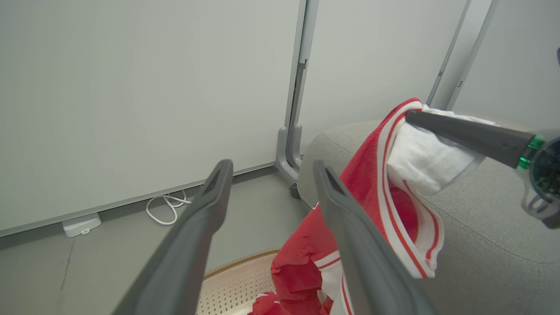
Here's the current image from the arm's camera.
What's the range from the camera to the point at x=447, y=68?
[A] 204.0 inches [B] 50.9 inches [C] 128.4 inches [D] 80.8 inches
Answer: [B]
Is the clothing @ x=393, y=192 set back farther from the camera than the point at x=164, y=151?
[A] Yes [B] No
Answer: [B]
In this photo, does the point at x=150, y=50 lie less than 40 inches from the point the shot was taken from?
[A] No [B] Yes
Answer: [B]
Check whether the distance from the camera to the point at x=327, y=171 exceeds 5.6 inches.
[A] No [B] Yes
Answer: [A]
